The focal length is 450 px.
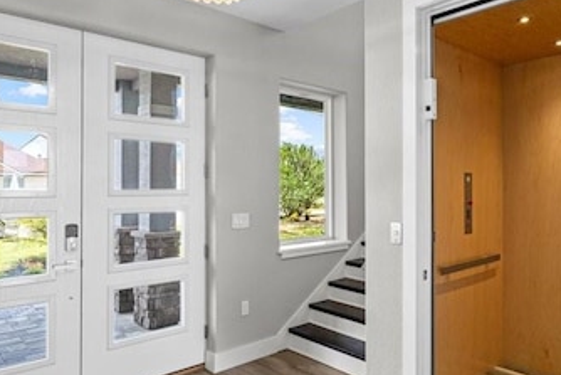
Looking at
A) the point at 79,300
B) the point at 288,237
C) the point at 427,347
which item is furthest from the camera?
the point at 288,237

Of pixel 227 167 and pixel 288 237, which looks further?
pixel 288 237

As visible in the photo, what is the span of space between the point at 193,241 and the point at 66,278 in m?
0.89

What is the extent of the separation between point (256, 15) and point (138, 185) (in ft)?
5.14

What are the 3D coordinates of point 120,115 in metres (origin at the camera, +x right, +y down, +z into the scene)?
(-1.07, -0.49, 3.10)

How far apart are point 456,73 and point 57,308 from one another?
2962 millimetres

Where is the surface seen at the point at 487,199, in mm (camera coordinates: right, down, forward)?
(1568, 88, 3275)

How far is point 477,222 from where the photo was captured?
3158 mm

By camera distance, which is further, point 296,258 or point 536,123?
point 296,258

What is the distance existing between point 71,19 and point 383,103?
197 cm

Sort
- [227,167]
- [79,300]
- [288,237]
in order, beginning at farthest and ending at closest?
[288,237]
[227,167]
[79,300]

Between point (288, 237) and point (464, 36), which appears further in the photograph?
point (288, 237)

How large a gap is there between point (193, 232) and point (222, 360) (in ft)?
3.24

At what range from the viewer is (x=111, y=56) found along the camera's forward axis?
10.0 ft

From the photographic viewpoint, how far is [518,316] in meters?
3.38

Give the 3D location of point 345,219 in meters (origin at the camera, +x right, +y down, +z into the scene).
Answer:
(0.69, 0.33, 4.64)

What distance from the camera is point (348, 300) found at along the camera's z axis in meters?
4.08

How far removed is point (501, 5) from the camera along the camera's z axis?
2.28 metres

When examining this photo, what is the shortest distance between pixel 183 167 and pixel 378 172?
1498 mm

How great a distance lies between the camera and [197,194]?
3476mm

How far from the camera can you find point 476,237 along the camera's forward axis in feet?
10.3

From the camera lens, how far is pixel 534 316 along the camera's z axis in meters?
3.28

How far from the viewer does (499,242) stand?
3.42 m
